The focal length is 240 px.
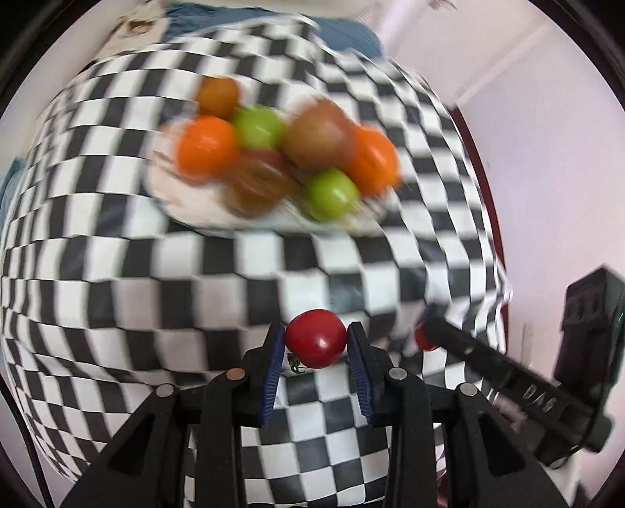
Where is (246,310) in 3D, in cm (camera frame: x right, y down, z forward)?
(-5.5, 3.5, 17.6)

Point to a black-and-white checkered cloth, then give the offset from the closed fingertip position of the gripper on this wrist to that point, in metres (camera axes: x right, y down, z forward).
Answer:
[195, 297], offset (-0.093, -0.010, 0.034)

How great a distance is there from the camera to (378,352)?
9.9 cm

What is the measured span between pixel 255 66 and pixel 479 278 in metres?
0.37

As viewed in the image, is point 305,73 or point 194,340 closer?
point 194,340

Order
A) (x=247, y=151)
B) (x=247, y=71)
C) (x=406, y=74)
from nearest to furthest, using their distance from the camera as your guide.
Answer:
1. (x=247, y=151)
2. (x=247, y=71)
3. (x=406, y=74)

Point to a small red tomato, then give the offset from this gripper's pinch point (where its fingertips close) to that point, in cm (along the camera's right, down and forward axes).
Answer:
(315, 337), offset (0.0, -0.1, -2.2)

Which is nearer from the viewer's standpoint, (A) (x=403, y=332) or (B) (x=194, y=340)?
(B) (x=194, y=340)

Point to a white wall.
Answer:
(547,156)

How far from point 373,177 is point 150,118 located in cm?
23.6

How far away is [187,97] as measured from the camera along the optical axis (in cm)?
18.1

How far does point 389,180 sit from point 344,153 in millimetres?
64

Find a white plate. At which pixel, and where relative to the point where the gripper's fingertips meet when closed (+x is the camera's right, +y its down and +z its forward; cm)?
[203,217], offset (-9.5, -7.5, 5.1)

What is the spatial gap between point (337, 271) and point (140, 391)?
21.3cm

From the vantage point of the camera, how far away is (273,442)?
19.4 cm

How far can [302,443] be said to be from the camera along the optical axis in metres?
0.20

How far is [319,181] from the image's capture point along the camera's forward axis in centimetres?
18.6

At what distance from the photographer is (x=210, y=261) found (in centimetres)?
17.6

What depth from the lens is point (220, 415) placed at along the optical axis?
2.37 inches

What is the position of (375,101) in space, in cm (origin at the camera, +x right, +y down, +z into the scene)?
(7.8, -22.1, 25.9)

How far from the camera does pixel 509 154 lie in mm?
1422
